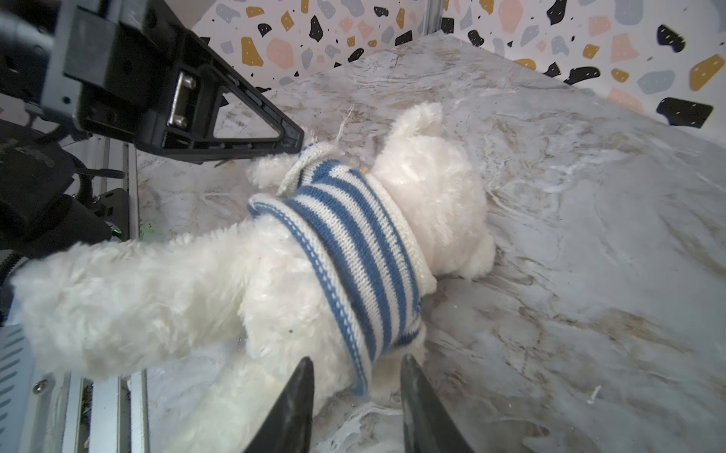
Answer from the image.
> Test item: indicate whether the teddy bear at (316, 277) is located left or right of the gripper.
Left, judging by the image.
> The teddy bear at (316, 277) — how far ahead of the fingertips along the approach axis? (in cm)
Close to 4.4 centimetres.
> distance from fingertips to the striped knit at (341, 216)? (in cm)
The fingertips are 7.0 centimetres from the striped knit at (341, 216).
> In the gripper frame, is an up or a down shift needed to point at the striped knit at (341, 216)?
For pointing at the striped knit at (341, 216), the required vertical shift in gripper coordinates is up.
